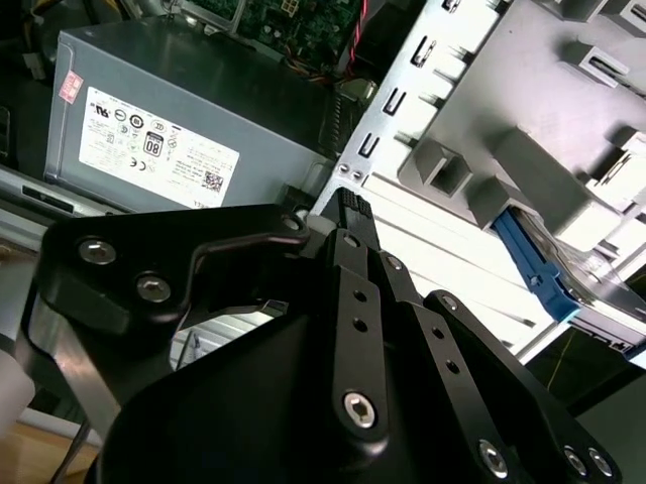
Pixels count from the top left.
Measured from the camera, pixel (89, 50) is 18.1 centimetres away.
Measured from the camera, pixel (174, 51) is 22.2 centimetres away.
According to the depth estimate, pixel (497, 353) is 10.4 centimetres from the camera.
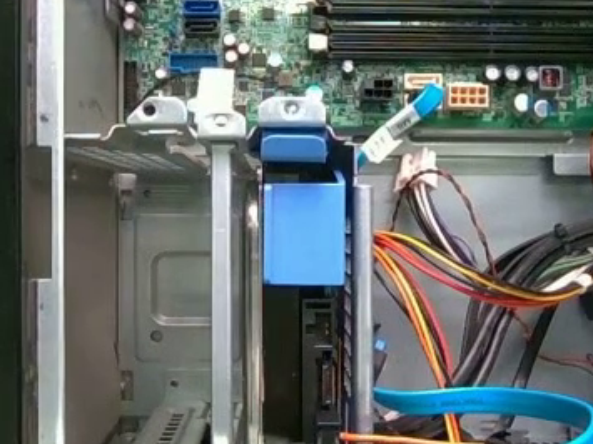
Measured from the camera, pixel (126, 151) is 20.2 centimetres away.
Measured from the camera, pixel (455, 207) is 32.0 centimetres away.
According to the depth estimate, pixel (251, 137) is 17.1 centimetres from the camera.
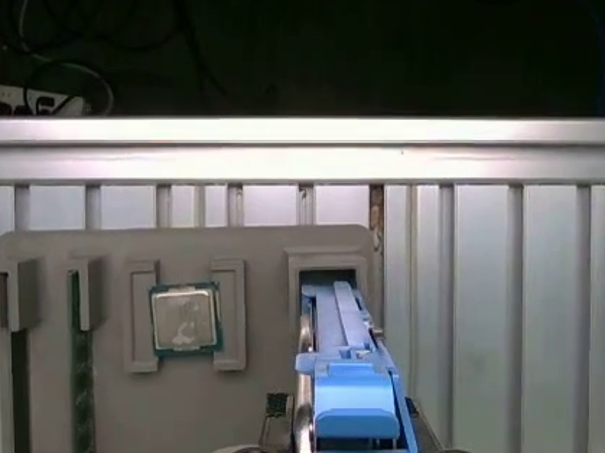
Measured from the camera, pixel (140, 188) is 32.2 centimetres away.
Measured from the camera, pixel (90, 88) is 114.5 centimetres away.
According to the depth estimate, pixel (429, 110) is 115.2 centimetres from the camera.
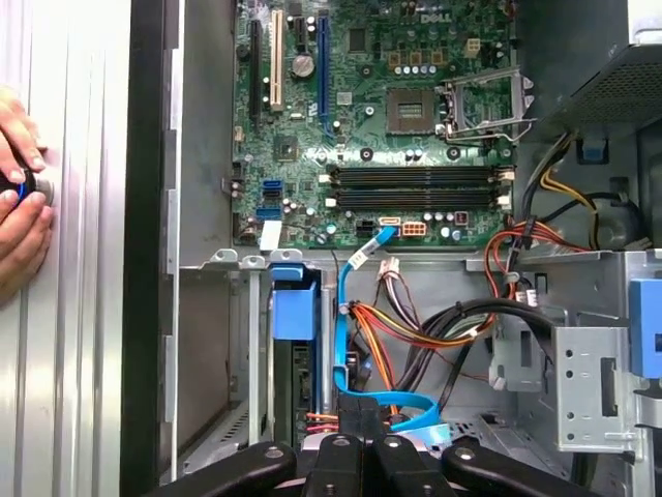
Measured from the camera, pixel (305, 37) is 36.3 centimetres away.
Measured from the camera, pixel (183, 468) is 22.4 centimetres away.
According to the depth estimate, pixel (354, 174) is 35.1 centimetres from the camera.
